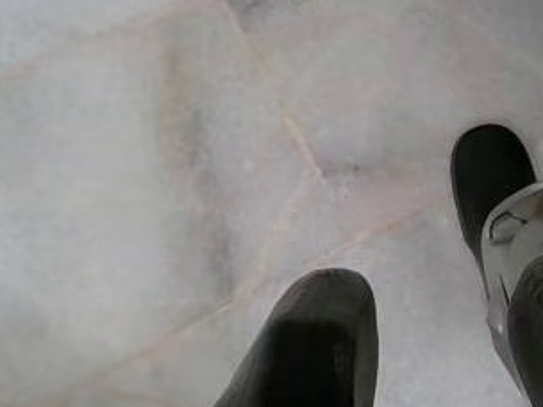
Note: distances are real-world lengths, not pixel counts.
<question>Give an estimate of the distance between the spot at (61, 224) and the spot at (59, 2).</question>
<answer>Approximately 200 mm.</answer>
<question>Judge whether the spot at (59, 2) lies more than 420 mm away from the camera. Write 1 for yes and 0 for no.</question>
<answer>1</answer>
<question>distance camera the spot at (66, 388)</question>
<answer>Approximately 715 mm.</answer>
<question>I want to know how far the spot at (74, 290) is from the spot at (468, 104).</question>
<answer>Approximately 401 mm.</answer>
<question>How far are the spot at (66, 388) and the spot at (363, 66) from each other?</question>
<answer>Approximately 408 mm.</answer>
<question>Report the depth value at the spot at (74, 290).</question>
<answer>Approximately 708 mm.</answer>
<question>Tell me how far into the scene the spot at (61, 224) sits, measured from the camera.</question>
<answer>Approximately 708 mm.</answer>
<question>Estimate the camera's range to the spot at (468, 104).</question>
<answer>Approximately 624 mm.</answer>
